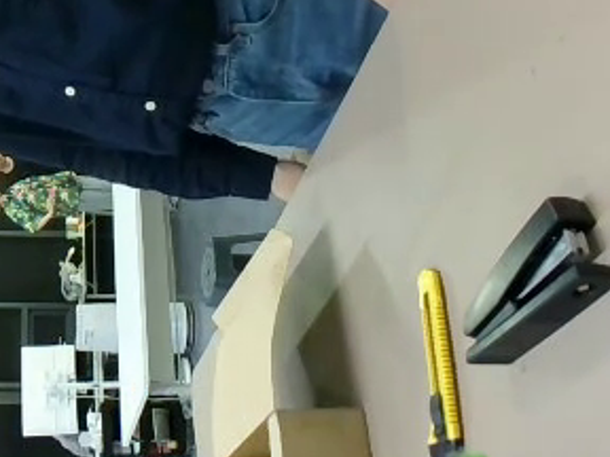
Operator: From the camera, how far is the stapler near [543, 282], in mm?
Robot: Roughly 413 mm.
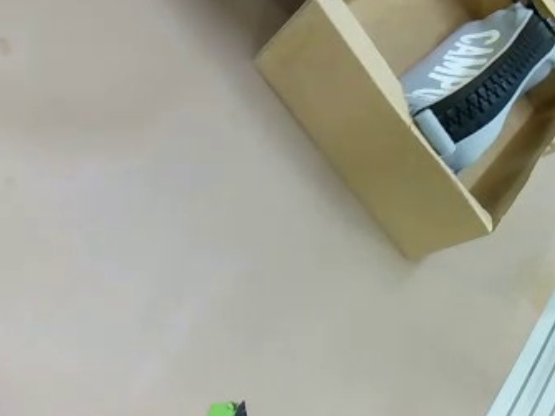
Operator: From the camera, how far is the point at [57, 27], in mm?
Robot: Roughly 353 mm.
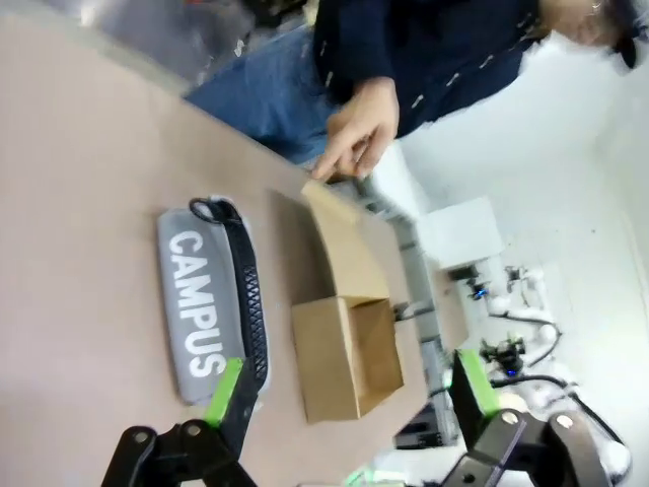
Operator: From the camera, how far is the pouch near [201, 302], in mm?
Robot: Roughly 360 mm.
